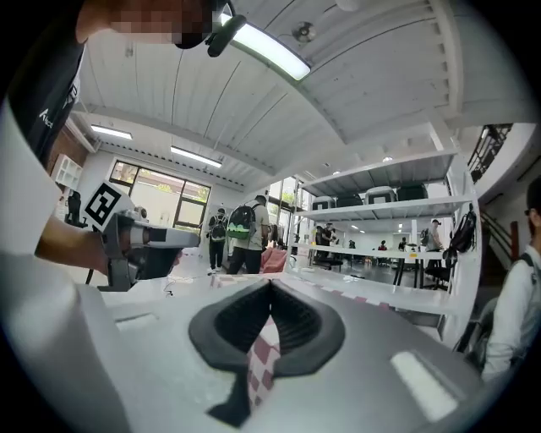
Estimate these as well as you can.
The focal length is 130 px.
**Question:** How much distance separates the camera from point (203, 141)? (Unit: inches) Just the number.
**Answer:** 93.0

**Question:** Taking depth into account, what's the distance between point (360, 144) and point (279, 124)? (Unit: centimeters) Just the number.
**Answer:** 137.7

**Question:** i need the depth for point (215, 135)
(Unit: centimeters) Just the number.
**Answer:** 234.6

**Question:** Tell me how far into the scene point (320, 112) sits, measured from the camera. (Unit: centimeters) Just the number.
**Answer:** 140.0

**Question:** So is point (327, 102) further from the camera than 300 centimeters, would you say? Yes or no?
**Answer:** No.

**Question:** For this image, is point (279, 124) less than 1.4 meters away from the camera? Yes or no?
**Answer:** No.

